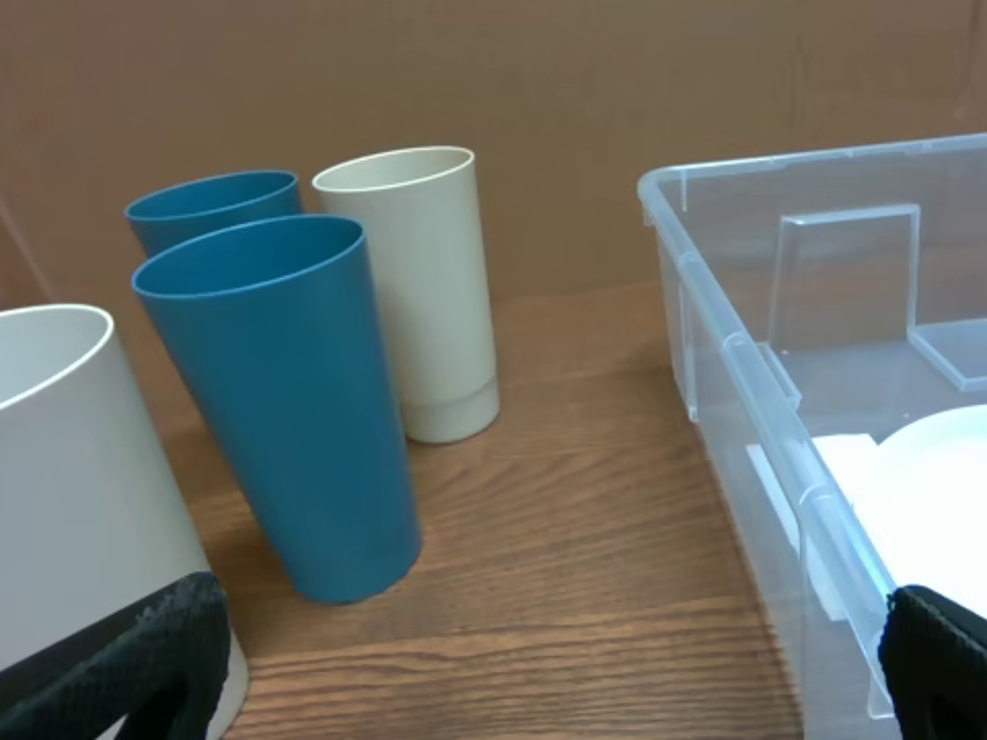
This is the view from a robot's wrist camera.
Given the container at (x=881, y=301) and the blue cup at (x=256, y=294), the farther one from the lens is the container.
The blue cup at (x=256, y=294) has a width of 7 cm.
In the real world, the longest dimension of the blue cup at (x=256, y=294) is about 18 cm.
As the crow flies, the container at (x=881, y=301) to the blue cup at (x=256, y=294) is 40 cm.
